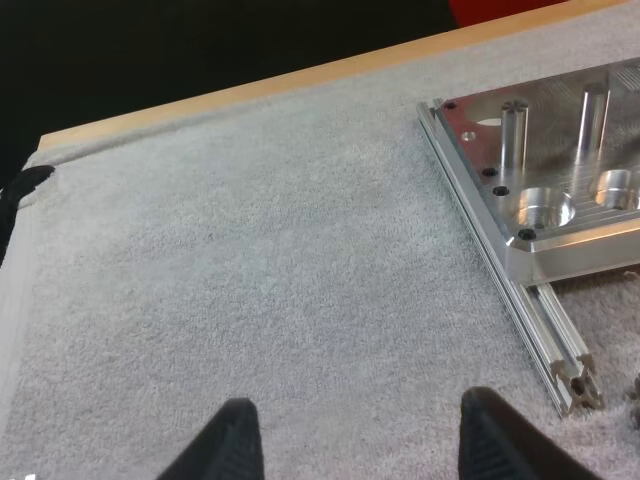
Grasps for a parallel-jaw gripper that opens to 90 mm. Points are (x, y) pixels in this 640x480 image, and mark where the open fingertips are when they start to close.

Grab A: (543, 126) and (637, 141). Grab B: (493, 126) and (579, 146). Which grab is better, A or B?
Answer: A

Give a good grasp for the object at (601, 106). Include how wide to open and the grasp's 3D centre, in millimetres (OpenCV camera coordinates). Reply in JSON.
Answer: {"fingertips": [[558, 136], [624, 123]], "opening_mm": 44, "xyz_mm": [171, -80, 405]}

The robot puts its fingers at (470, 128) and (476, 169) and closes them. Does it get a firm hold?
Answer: No

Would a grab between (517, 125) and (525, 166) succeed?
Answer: Yes

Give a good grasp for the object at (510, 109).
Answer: [[482, 146], [542, 146]]

